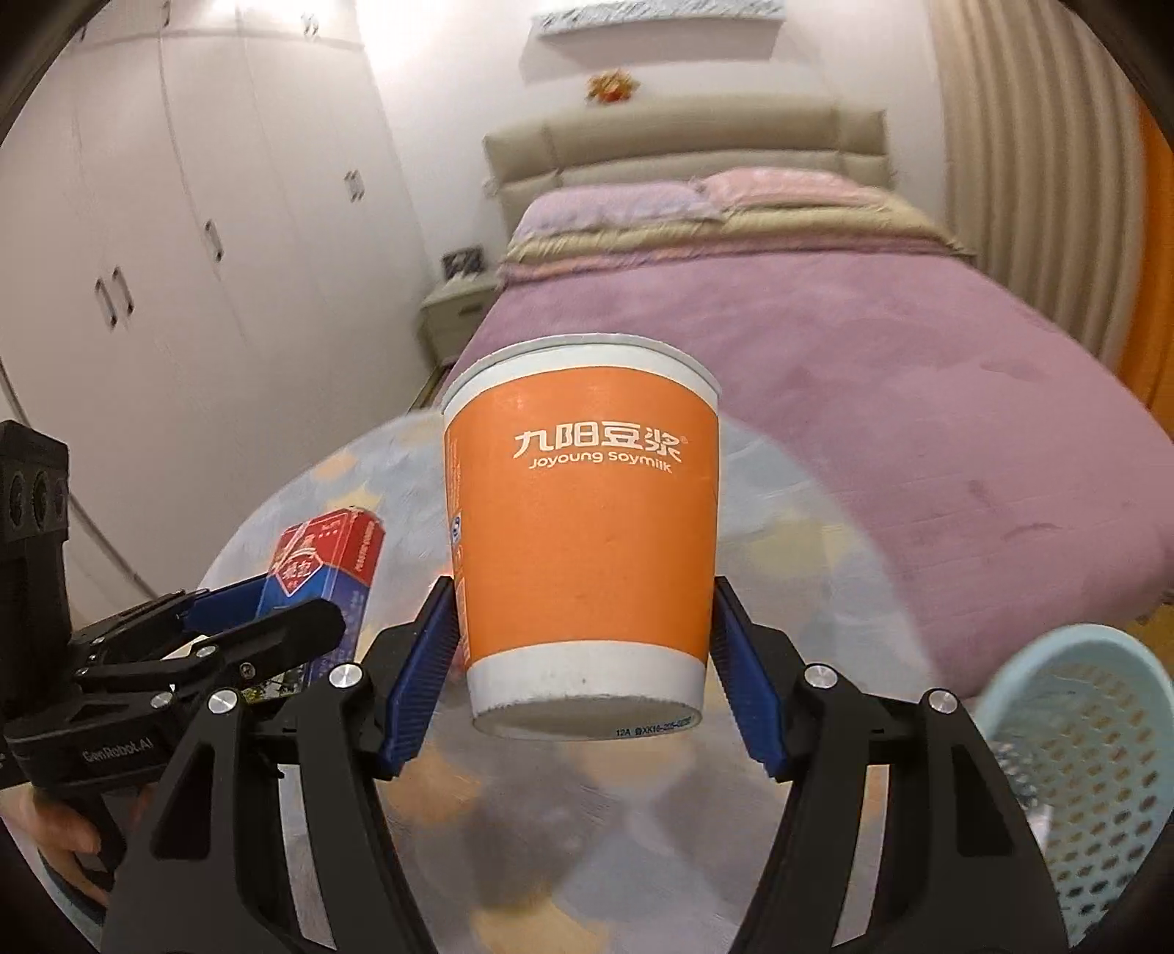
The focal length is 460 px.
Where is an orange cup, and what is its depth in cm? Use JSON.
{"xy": [580, 445], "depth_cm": 9.8}
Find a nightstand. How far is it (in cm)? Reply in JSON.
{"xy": [458, 306], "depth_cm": 193.9}
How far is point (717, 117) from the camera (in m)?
1.428
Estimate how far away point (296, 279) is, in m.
1.194
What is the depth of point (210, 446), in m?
0.882
